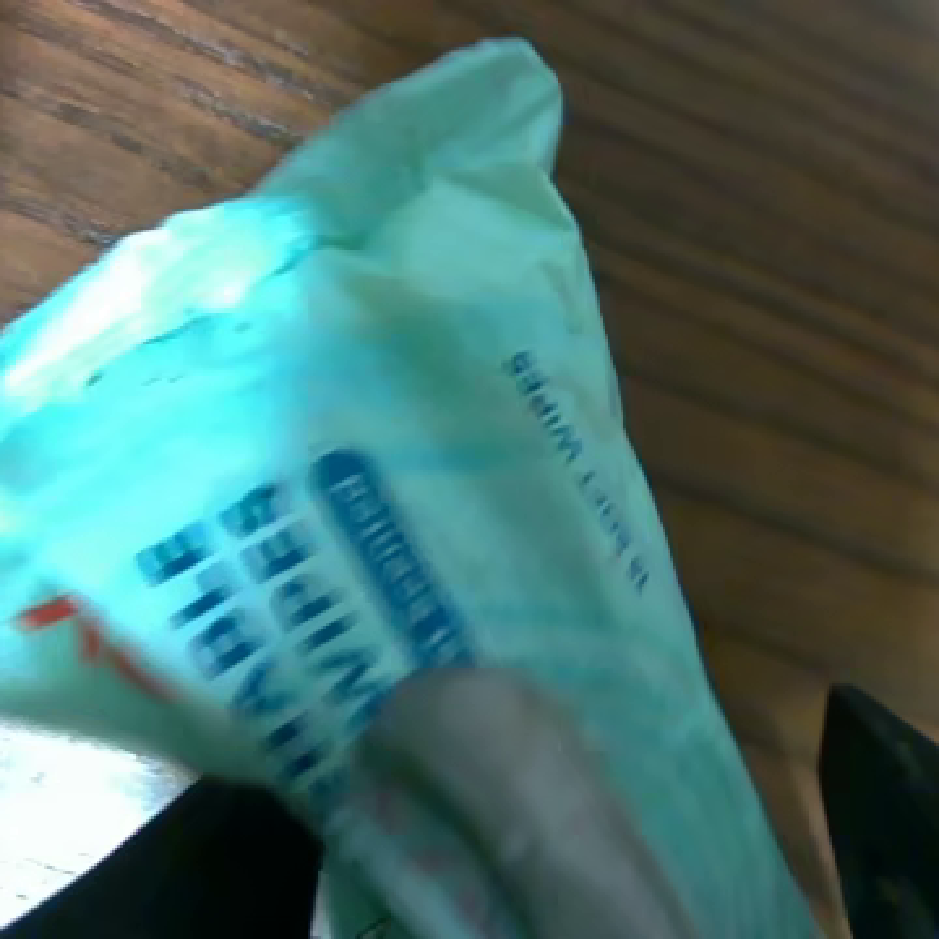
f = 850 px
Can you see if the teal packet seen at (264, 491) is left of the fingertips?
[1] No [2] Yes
2
